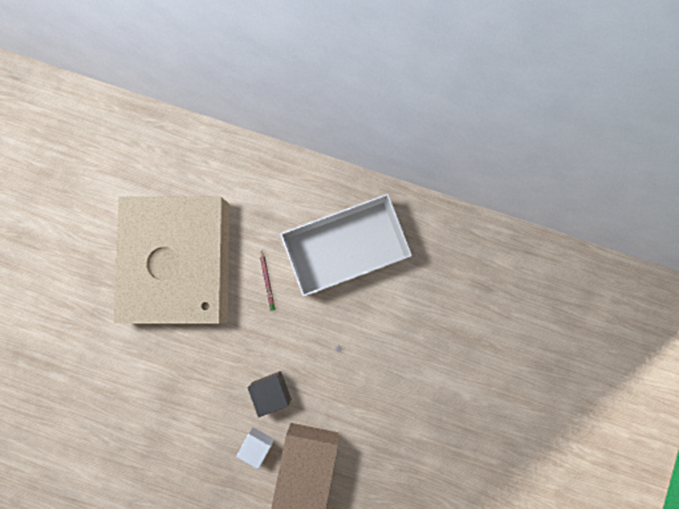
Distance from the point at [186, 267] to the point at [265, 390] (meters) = 0.233
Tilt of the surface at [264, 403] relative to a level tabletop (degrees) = 0
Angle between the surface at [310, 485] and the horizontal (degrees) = 0
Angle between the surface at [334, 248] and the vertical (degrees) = 90
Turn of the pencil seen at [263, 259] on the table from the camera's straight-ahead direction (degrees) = 11
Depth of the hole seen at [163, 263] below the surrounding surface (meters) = 0.012
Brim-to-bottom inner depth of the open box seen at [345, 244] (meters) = 0.060
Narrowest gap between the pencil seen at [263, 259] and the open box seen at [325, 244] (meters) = 0.042
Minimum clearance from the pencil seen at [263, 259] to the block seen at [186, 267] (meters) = 0.054
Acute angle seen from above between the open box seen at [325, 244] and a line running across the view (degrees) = 20
